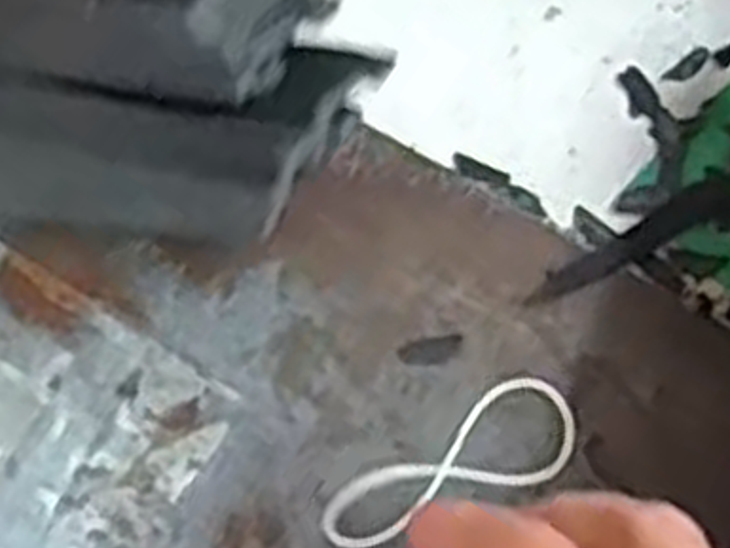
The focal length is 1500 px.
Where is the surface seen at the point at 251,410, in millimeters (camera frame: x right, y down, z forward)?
(-28, 33, 372)

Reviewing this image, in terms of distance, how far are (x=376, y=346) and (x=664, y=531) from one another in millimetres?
122

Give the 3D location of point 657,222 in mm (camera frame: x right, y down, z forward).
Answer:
(77, -13, 395)

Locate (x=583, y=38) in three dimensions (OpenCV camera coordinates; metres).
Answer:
(0.061, -0.066, 0.415)

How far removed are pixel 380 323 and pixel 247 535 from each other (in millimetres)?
61

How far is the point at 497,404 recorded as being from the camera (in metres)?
0.374

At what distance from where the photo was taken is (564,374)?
0.378 metres

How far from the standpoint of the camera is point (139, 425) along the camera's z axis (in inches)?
14.57

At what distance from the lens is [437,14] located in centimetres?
41.5

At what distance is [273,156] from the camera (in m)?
0.340

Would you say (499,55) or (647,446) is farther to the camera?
(499,55)

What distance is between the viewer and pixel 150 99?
1.079ft

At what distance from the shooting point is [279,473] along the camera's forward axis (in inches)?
14.46

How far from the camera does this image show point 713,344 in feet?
1.257

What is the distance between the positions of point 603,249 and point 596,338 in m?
0.025

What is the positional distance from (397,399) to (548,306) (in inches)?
1.82

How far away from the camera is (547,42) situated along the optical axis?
414 millimetres

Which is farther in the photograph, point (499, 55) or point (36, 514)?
point (499, 55)

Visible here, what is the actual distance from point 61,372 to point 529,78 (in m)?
0.147
